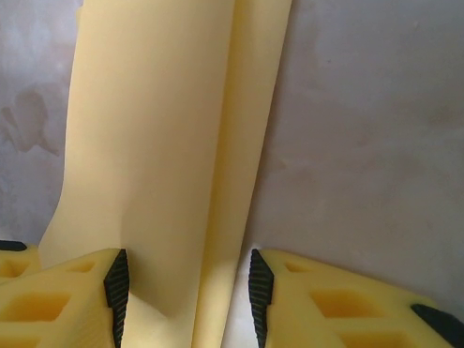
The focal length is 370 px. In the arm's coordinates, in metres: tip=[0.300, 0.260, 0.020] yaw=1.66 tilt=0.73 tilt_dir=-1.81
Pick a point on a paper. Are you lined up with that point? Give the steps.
Paper: pixel (156, 19)
Going straight down, the gripper lands at: (191, 266)
Gap right in the image ~ -0.009 m
Gap up in the image ~ 0.060 m
Image right, in the arm's axes = (cos(yaw), sin(yaw)) = (cos(1.66), sin(1.66)) = (-0.089, 0.996)
Image up, in the arm's axes = (-sin(yaw), cos(yaw)) = (-0.996, -0.089)
Move = gap right * image right + gap up * image up = -0.009 * (-0.089, 0.996) + 0.060 * (-0.996, -0.089) = (-0.059, -0.014) m
Goal = tip + move = (0.300, 0.260) + (-0.059, -0.014) = (0.241, 0.246) m
Length of the move = sqrt((-0.059)**2 + (-0.014)**2) = 0.061 m
Lined up (within 0.02 m)? 0.061 >= 0.02, so no
